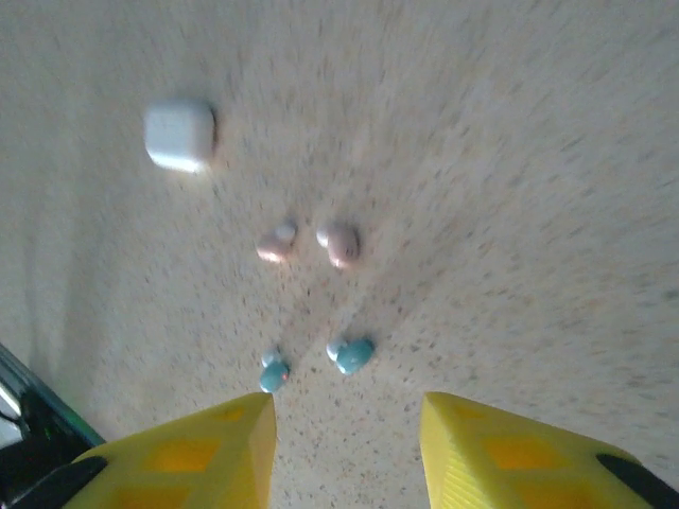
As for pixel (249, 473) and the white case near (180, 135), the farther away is the white case near (180, 135).
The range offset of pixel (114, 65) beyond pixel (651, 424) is 0.174 metres.
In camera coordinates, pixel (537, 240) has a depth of 0.177 metres.
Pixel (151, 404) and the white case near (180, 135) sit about 0.239 metres from each other.
